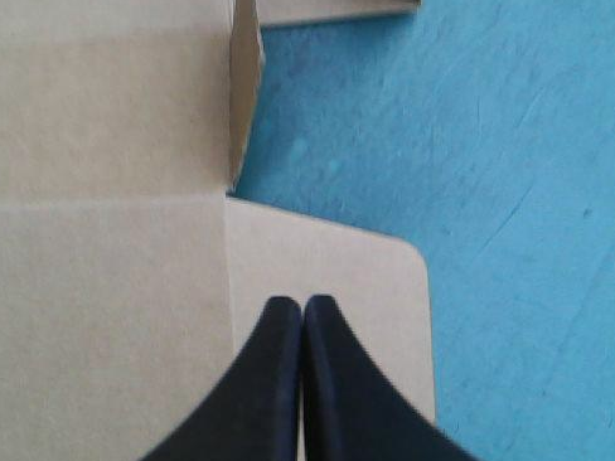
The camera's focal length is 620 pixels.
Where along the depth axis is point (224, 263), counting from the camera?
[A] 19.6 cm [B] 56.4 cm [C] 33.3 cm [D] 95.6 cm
C
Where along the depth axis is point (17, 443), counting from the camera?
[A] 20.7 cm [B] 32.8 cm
B
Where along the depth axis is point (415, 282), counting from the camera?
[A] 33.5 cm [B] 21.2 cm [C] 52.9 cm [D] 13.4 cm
A
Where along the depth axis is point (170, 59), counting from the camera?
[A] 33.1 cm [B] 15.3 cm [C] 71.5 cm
A
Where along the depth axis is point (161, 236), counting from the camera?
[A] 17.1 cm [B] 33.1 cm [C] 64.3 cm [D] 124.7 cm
B
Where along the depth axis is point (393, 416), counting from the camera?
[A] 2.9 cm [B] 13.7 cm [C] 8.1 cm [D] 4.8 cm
C
